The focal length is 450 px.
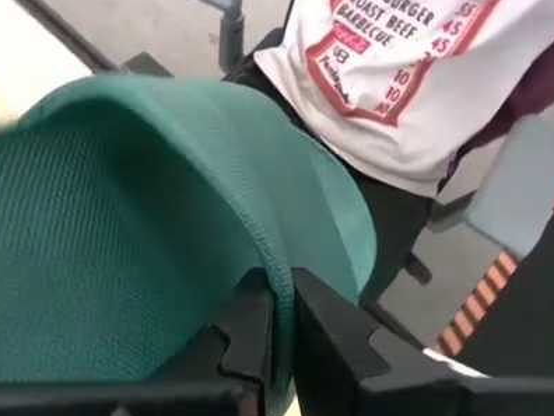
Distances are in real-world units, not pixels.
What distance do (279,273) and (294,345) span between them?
0.014 m

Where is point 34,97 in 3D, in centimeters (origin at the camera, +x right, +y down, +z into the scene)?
(-22.3, -10.1, 39.5)

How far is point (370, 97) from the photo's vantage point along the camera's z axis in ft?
1.729

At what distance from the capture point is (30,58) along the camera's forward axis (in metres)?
0.411

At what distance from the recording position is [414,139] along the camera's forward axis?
1.744ft

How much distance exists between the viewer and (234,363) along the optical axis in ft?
0.202

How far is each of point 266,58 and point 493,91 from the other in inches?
10.47

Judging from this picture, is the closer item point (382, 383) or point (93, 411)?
point (93, 411)

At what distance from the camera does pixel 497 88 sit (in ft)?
1.646

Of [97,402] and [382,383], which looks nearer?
[97,402]

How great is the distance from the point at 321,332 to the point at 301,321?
0.011 meters

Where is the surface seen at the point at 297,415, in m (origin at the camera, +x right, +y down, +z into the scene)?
(0.014, 0.156, 0.341)

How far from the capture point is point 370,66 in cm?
51.6

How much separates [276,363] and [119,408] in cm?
6.0

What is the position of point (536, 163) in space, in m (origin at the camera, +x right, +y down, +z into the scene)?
(0.280, -0.049, 0.518)

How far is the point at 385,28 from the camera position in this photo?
0.505m

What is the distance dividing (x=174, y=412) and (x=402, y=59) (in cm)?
52.0

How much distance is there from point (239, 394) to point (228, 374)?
2.6 cm

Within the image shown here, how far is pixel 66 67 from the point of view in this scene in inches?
16.38

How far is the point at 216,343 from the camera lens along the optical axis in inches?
2.64
